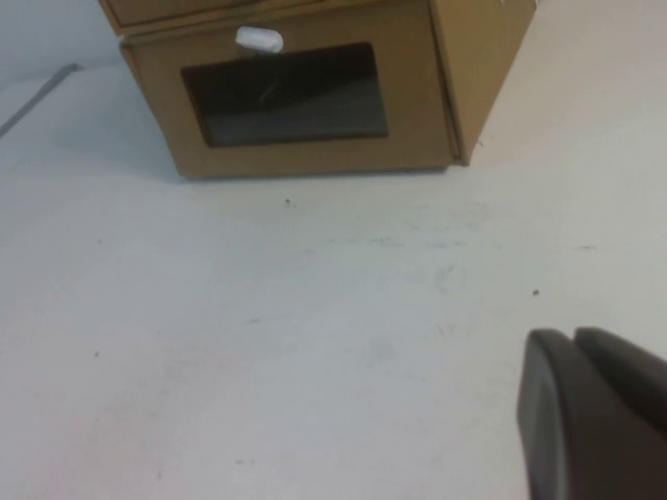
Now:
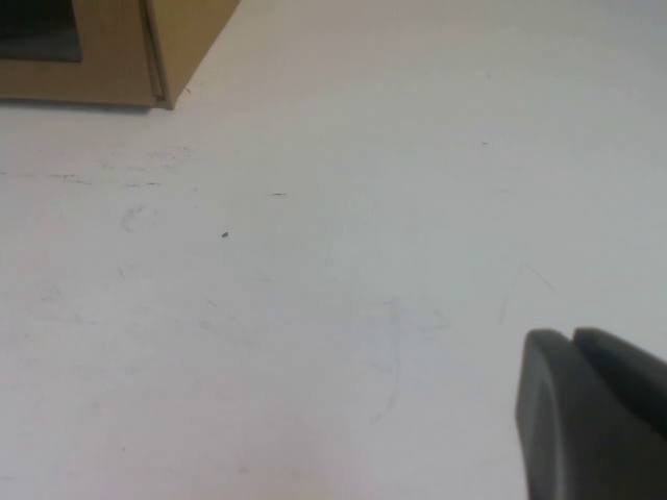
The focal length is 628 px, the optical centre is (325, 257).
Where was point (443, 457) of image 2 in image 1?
out of view
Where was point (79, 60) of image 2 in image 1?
[386, 135]
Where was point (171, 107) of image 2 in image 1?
[466, 163]
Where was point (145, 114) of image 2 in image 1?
[443, 172]
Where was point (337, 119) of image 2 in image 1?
[641, 157]
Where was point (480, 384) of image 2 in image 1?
out of view
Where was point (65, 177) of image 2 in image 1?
[382, 241]
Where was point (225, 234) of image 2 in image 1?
[535, 292]
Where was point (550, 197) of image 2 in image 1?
out of view
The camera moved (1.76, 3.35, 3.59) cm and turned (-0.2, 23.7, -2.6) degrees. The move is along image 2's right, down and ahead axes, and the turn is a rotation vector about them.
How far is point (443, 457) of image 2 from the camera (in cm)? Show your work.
In image 1: out of view, so can't triangulate
Depth ≈ 24.0 cm
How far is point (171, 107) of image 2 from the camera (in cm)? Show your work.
In image 1: (466, 163)
Lens distortion: small
Without the rotation = (466, 163) rotated by (0.2, -23.7, 2.6) degrees = (207, 162)
Shift in y = 162 - 107 = 55 px
Pixels from centre = 162 - 257 = -95 px
Depth = (focal length * move down - pixels from centre * move ahead) / shift = (628 * 3.35 - (-95) * 3.59) / 55 = (2103.8 - (-341.05)) / 55 = 2444.85 / 55 = 44.5 cm
